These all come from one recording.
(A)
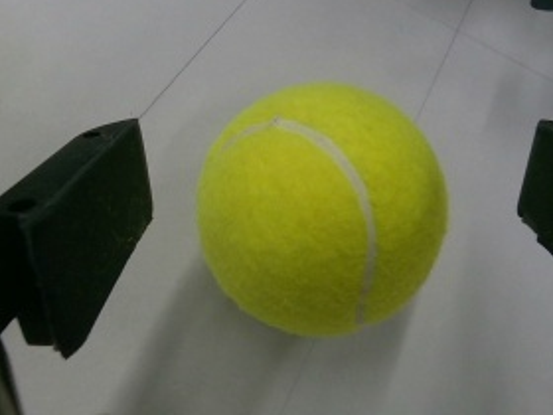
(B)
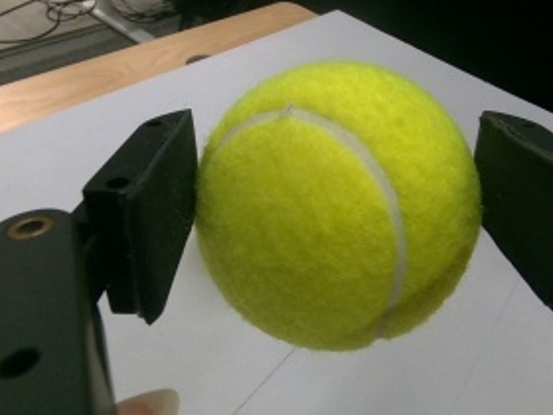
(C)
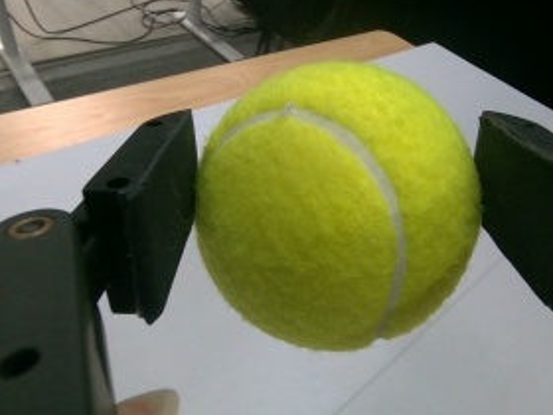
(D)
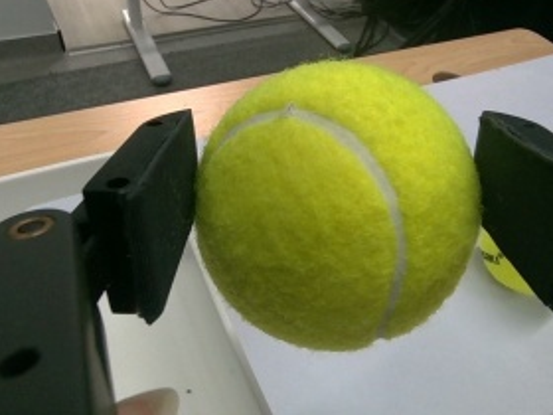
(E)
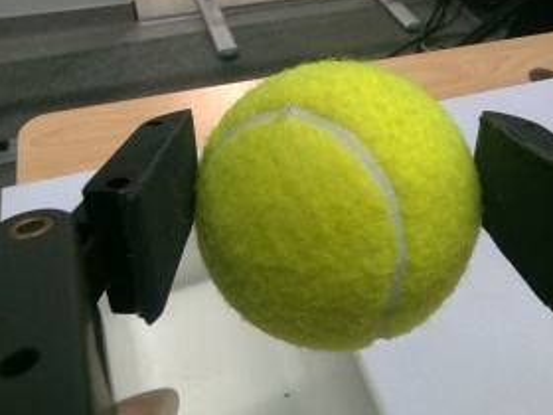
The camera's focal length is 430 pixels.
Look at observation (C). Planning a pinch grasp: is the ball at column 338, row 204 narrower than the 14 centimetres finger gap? Yep
